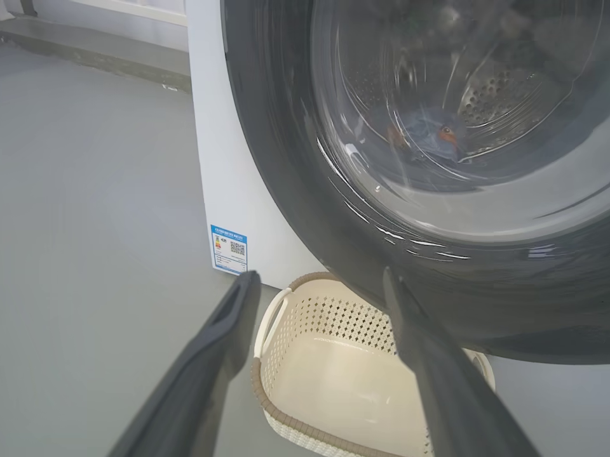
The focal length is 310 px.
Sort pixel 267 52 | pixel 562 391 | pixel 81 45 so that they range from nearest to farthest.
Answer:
1. pixel 267 52
2. pixel 562 391
3. pixel 81 45

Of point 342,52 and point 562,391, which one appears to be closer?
point 342,52

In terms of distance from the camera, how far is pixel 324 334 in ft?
1.744

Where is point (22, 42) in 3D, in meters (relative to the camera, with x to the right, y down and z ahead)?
(-1.030, -0.678, 1.132)

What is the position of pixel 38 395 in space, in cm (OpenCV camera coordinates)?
(-35.3, 22.2, 42.6)

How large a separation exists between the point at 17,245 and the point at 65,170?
237 mm

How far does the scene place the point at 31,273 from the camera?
0.559 m

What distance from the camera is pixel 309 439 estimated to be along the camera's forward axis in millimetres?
318

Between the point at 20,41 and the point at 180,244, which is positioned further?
the point at 20,41

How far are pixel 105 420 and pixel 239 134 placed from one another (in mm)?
406

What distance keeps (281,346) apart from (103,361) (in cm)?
25.7

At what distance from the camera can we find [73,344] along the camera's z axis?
482mm

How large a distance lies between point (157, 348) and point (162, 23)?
112.6 cm

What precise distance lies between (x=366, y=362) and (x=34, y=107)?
43.91 inches

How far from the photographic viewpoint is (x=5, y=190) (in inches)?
27.21

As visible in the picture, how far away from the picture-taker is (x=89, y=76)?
107.7 cm

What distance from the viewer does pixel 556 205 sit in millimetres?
338

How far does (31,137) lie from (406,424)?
3.507 feet

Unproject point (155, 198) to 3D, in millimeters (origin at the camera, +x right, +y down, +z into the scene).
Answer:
(-342, -69, 739)

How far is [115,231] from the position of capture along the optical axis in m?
0.655

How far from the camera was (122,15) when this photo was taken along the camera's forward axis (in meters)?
1.126

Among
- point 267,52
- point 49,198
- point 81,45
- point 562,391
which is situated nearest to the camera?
point 267,52

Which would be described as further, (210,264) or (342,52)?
(210,264)
